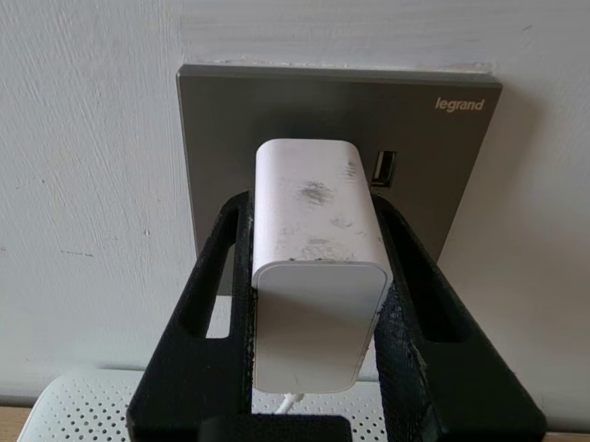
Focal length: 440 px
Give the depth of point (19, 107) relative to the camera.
around 12.5 cm
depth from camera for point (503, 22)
around 11.0 cm
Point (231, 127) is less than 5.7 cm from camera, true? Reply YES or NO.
NO
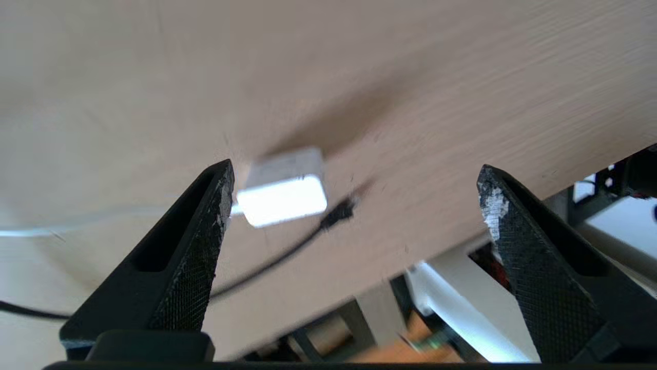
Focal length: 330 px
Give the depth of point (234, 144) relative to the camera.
around 25.1 cm
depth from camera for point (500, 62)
around 29.8 cm
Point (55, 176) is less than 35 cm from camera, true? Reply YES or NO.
YES
